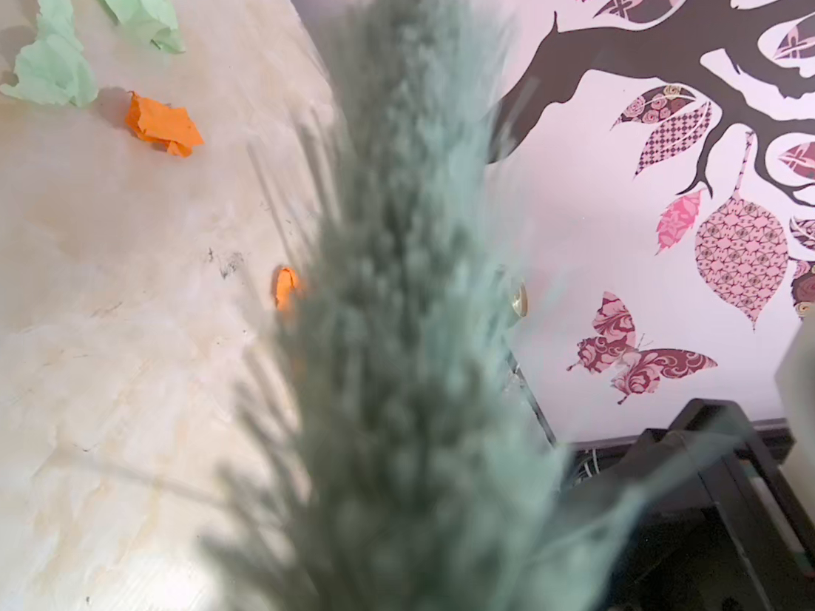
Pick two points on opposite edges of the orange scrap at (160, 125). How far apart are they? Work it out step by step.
Actual size ≈ 5.2 cm
Edge pixels: (127, 115), (202, 139)
Size in the image = √((202 - 127)² + (139 - 115)²) = 79 px
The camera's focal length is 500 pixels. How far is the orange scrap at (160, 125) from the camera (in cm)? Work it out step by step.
Distance = focal length · actual size / size in the image = 500 · 5.2 / 79 = 32.9 cm
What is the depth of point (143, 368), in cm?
29.7
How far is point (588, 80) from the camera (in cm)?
52.5
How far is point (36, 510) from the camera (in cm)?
23.9
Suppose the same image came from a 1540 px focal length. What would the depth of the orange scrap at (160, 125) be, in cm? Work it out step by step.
Distance = focal length · actual size / size in the image = 1540 · 5.2 / 79 = 101.4 cm
